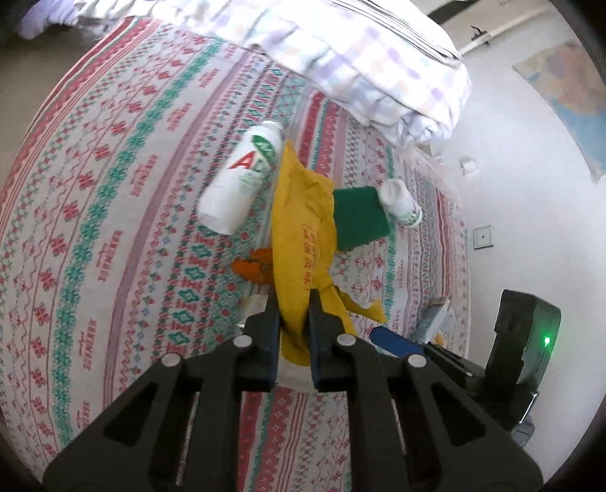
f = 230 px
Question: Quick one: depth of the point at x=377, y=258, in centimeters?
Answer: 26.4 centimeters from the camera.

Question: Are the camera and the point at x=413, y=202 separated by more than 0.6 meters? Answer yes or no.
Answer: No.

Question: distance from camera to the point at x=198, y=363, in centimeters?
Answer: It's roughly 6.7 centimeters from the lens.

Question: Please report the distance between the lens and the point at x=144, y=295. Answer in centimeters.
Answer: I'd say 13.7 centimeters.

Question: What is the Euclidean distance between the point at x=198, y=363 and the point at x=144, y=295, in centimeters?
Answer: Close to 10.1 centimeters.

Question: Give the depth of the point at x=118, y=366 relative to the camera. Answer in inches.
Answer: Roughly 4.4 inches.

